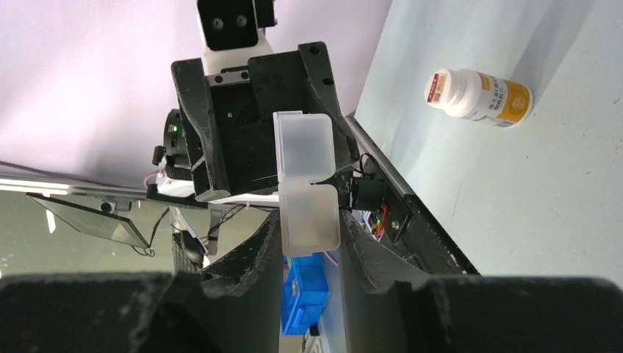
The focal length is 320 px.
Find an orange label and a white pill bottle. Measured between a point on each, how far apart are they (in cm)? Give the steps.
Orange label: at (518, 101), depth ≈ 32.8 cm
White pill bottle: at (477, 97), depth ≈ 31.4 cm
Offset across the image ≈ 5.1 cm
Depth offset = 32.8 - 31.4 = 1.4 cm
Total distance = √(offset across the image² + depth offset²) = √(5.1² + 1.4²) = 5.3 cm
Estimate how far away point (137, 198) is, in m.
0.83
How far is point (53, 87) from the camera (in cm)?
68.0
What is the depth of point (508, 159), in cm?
35.6
